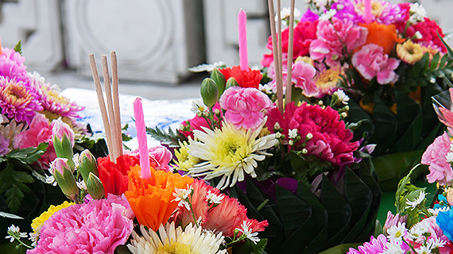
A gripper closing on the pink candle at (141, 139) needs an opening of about 0.6 cm.
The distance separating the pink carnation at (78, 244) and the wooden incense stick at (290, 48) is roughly 25.1 cm.
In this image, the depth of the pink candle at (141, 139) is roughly 74.3 cm.
